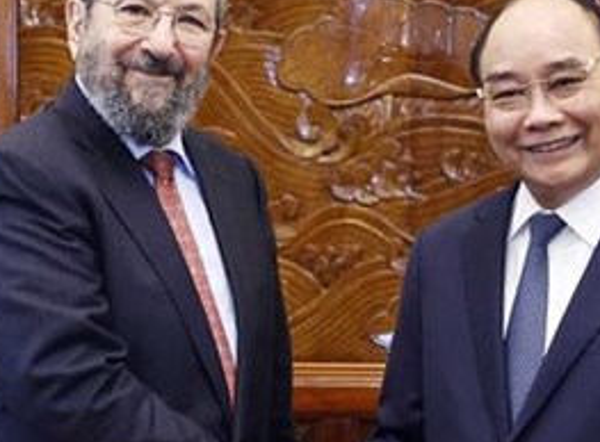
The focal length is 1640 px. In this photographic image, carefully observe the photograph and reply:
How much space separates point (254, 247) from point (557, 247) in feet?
1.28

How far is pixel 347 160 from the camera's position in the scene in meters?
3.21

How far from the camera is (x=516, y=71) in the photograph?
1873 mm

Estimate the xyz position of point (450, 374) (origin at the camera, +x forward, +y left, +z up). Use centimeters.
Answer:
(188, -17, -18)

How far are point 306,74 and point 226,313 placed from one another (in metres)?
1.29

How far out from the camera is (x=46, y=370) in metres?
1.77

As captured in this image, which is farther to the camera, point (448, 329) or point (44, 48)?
point (44, 48)

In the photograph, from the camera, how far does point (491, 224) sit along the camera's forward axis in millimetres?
1967

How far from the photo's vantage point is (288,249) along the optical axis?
10.6 feet

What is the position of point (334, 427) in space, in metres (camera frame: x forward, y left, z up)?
(3.17, -0.07, -0.40)

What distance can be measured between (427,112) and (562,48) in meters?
1.34

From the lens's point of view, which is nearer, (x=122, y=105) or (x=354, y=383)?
(x=122, y=105)

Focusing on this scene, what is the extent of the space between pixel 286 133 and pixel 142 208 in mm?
1286

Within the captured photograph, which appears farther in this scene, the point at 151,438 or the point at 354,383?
the point at 354,383

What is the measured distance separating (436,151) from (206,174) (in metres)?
1.20

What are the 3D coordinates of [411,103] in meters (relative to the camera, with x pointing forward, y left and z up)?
(3.20, -0.22, 0.23)

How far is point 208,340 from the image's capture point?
6.28 feet

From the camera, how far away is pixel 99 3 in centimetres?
199

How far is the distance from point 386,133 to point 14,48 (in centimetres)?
74

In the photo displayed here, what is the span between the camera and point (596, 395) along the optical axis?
176cm

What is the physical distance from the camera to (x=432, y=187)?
126 inches
